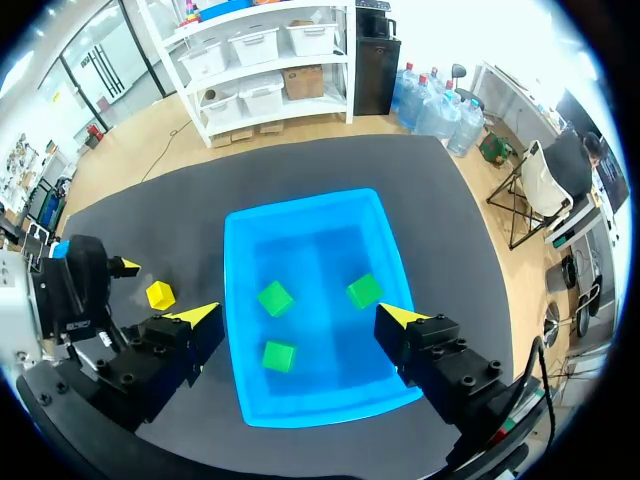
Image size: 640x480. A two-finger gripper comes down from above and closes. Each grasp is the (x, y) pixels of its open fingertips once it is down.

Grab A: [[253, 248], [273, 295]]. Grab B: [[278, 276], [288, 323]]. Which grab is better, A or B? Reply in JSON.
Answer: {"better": "B", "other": "finger_hits_object"}

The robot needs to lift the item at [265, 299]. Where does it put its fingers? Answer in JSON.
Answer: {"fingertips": [[272, 279], [288, 322]]}

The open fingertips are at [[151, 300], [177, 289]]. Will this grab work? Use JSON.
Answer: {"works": true}

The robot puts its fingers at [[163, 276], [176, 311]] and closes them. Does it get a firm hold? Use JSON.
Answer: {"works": true}

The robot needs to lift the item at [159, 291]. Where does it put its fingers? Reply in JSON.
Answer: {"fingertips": [[151, 311], [181, 287]]}

